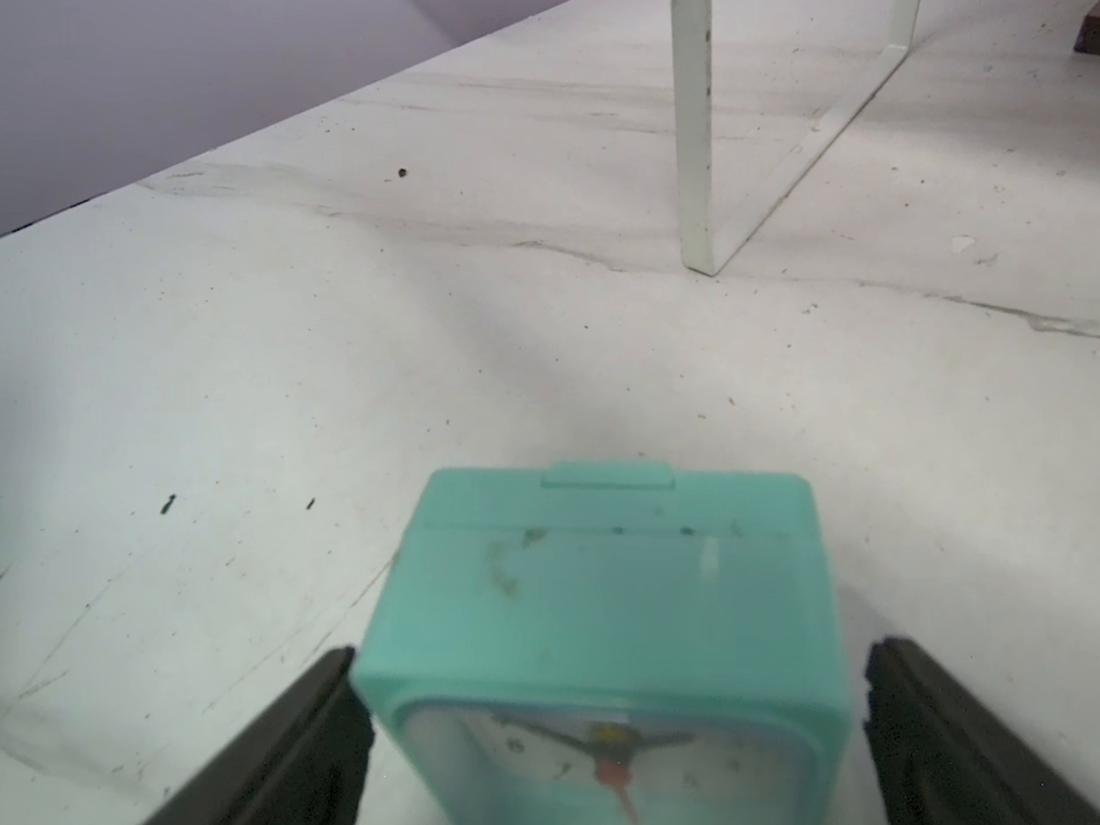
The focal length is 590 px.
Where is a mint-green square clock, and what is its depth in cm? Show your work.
Position in the image: (602, 598)
Edge pixels: (362, 644), (848, 684)
Span in the image = sqrt((848 - 362)^2 + (684 - 644)^2) = 488 px
True span ≈ 5.8 cm
Distance = focal length * true span / span in the image = 590 * 5.8 / 488 = 7.0 cm
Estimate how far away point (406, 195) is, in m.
0.279
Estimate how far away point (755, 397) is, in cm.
17.2
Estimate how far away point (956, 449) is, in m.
0.152
